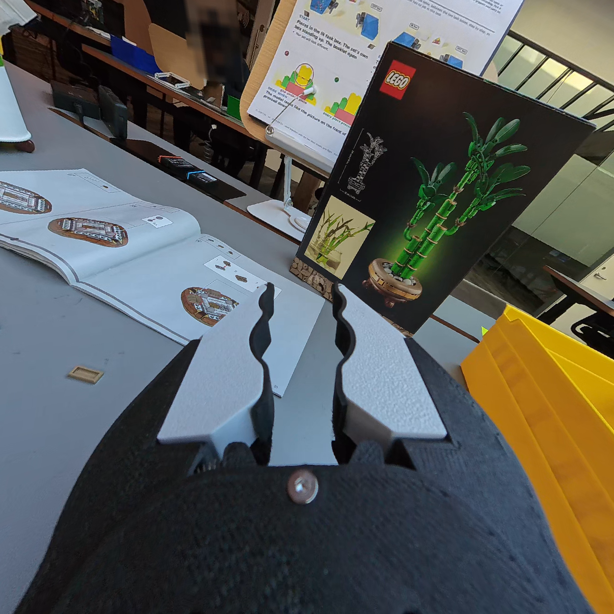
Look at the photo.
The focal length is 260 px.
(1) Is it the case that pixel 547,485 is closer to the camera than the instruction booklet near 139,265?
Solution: yes
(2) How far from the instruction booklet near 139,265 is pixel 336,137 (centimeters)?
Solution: ~34 cm
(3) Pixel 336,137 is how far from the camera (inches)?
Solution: ~16 in
